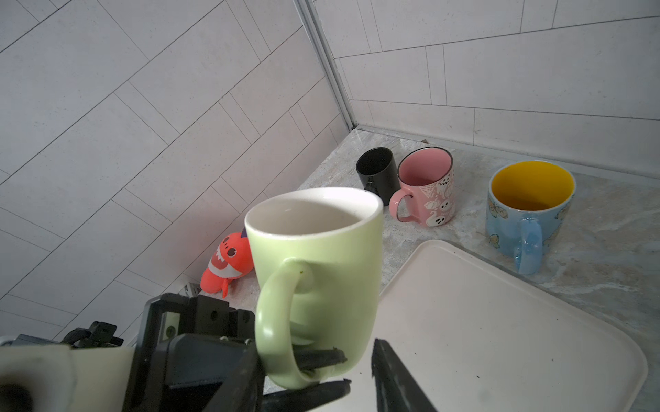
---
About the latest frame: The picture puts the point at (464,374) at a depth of 31.0 cm.
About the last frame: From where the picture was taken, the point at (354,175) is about 64.3 cm away.
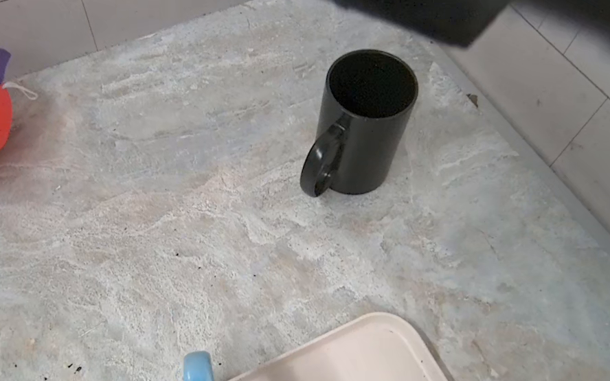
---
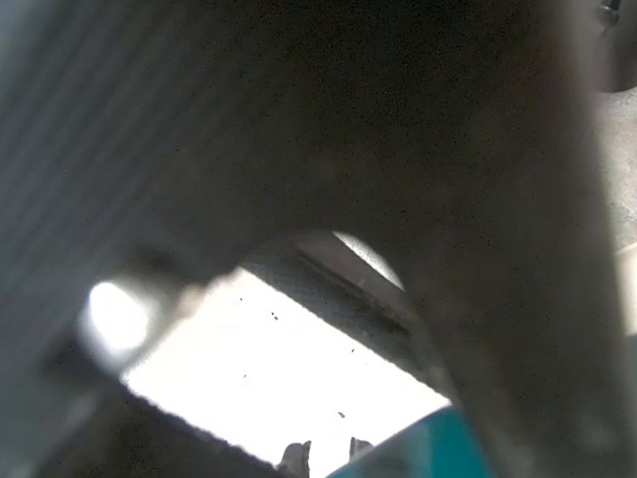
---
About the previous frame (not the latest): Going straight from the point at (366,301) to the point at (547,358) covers 15.9 cm.
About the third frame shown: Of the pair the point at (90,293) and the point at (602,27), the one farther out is the point at (602,27).
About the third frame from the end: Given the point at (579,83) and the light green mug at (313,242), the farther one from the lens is the point at (579,83).
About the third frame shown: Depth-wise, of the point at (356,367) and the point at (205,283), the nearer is the point at (205,283).
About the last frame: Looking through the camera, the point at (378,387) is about 33.8 cm away.
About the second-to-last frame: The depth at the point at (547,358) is 41.0 cm.
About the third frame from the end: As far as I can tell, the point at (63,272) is 54.2 cm from the camera.
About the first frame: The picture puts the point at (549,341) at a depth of 29.1 cm.
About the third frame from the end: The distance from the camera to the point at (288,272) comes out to 9.3 cm.
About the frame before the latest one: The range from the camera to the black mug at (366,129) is 41.8 cm.
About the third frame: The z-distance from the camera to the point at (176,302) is 4.4 cm.
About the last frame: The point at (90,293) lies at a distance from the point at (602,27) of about 40.3 cm.
